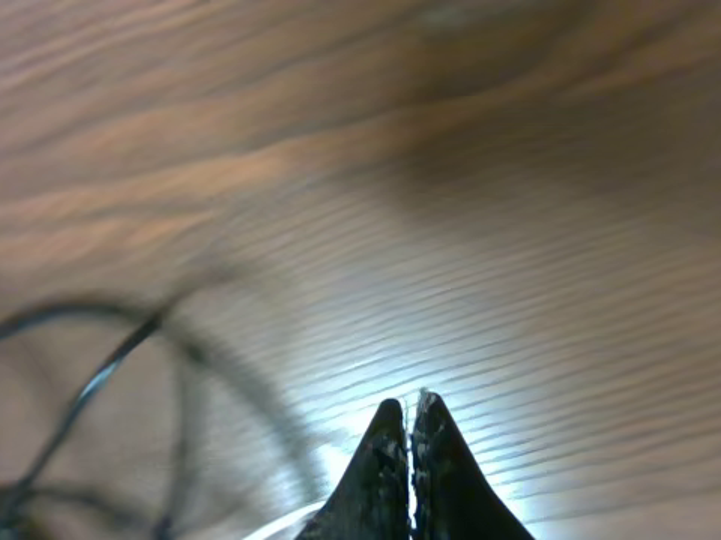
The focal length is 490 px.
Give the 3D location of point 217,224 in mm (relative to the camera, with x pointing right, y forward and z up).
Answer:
(-58, 203, 19)

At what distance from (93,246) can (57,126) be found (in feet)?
0.169

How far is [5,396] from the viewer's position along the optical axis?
222 millimetres

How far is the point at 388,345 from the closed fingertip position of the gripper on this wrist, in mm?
102

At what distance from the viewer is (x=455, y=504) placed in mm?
60

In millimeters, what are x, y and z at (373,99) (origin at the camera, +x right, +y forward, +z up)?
(5, 190, 67)

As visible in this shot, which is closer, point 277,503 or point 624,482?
point 624,482

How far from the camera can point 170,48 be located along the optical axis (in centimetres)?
20.1

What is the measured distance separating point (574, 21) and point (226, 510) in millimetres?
242

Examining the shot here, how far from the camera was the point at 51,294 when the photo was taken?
0.707 ft

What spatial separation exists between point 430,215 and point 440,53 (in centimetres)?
6.3

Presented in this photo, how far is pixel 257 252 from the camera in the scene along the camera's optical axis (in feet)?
0.661

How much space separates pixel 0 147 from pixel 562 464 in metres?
0.266

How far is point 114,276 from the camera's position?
0.211 m

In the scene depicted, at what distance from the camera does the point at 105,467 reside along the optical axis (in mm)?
218

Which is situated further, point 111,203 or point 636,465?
point 111,203

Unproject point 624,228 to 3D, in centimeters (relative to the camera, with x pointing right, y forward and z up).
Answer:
(10.2, 18.0, 1.6)

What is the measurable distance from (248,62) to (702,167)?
180 millimetres

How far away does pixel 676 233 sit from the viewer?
0.177 metres

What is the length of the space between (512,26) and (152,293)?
179 millimetres

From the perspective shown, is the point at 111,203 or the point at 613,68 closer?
the point at 613,68

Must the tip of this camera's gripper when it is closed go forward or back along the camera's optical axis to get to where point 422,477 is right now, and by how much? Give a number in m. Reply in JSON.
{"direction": "back", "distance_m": 0.027}

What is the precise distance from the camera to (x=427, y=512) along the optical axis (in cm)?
6.3

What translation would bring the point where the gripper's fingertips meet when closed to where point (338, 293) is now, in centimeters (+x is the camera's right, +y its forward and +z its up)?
(-1.6, 10.3, 2.5)

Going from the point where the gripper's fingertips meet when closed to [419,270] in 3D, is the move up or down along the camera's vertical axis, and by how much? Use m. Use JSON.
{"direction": "up", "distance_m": 0.034}
